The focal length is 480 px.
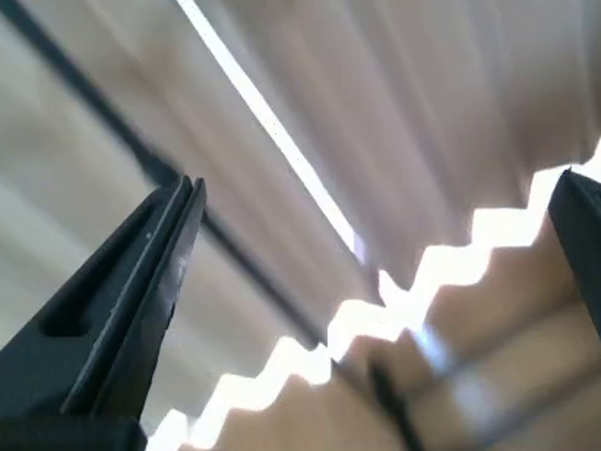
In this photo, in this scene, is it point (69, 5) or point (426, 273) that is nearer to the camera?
point (69, 5)

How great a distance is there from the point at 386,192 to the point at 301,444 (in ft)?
2.05

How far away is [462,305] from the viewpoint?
1.10 metres

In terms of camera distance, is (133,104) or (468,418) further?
(468,418)

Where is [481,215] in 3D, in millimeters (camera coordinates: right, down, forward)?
(389, -21, 984)

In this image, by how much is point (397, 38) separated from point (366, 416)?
0.80 m

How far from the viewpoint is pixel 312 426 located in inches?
43.68

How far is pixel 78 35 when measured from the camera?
2.031ft

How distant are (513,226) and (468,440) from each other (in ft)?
1.51

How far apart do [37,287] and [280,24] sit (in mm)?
583

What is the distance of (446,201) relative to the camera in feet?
3.06

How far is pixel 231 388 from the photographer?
3.785 feet

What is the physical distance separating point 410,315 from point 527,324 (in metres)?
0.27

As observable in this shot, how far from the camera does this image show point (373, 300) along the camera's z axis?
3.554 ft

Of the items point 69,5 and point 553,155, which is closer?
point 69,5

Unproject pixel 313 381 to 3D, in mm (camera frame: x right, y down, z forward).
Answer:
(37, 383, 1182)

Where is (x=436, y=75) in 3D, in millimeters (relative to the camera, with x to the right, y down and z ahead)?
(223, -245, 751)

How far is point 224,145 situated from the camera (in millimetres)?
768

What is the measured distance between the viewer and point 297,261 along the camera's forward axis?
3.155ft

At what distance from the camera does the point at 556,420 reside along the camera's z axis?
0.87 metres

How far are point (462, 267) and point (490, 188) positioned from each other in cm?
22.4
